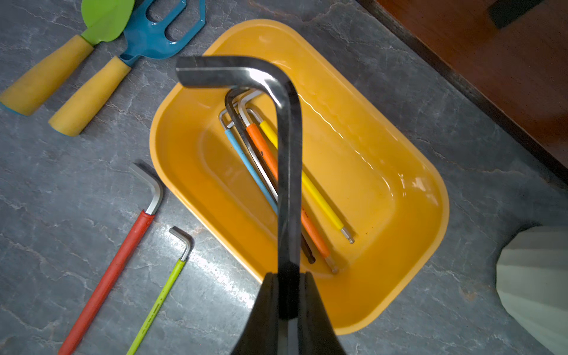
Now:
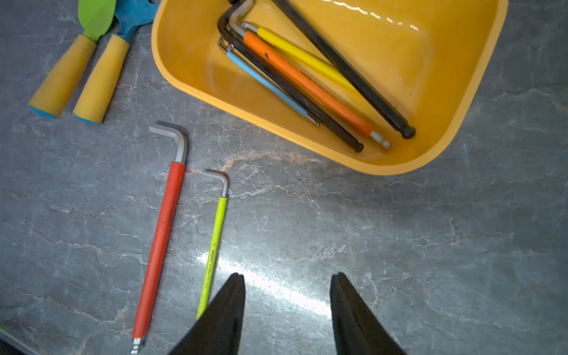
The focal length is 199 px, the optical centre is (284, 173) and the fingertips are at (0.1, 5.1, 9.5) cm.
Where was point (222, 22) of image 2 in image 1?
[230, 96]
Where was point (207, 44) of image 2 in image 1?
[210, 111]
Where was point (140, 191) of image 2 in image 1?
[102, 219]
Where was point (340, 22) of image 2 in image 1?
[333, 148]
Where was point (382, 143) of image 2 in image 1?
[332, 267]
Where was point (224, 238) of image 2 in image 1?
[172, 293]
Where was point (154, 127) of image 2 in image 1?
[133, 168]
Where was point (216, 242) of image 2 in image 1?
[163, 297]
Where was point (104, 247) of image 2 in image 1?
[48, 258]
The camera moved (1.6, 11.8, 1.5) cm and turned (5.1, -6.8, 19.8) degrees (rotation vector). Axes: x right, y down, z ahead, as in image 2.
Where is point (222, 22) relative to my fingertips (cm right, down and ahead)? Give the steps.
In image 1: (230, 96)
Lens distortion: small
Corrected for the turn = (230, 96) rotated by (-5.1, 6.8, -19.8) degrees = (237, 135)
Parallax in y = 135 − 22 = 113 px
Pixels from centre = 135 − 173 = -38 px
Depth = (focal length × move down − pixels from centre × move ahead) / parallax = (199 × 11.8 − (-38) × 1.5) / 113 = (2348.2 − (-57)) / 113 = 2405.2 / 113 = 21.3 cm
Right of the camera ≈ -6.7 cm
Down from the camera ≈ -15.1 cm
Offset = (right, down, depth) − fingertips = (-6.7, -15.1, 21.3) − (0.1, 5.1, 9.5) = (-6.8, -20.2, 11.8) cm
Would closing now pinch that exact spot? no
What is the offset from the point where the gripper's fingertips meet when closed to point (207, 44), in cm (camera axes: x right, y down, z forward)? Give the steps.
In image 1: (210, 111)
Lens distortion: small
Corrected for the turn = (210, 111) rotated by (-5.1, 6.8, -19.8) degrees = (224, 155)
Parallax in y = 155 − 44 = 111 px
Pixels from centre = 155 − 173 = -18 px
Depth = (focal length × move down − pixels from centre × move ahead) / parallax = (199 × 11.8 − (-18) × 1.5) / 111 = (2348.2 − (-27)) / 111 = 2375.2 / 111 = 21.4 cm
Right of the camera ≈ -8.3 cm
Down from the camera ≈ -13.0 cm
Offset = (right, down, depth) − fingertips = (-8.3, -13.0, 21.4) − (0.1, 5.1, 9.5) = (-8.4, -18.1, 11.9) cm
Would closing now pinch that exact spot? no
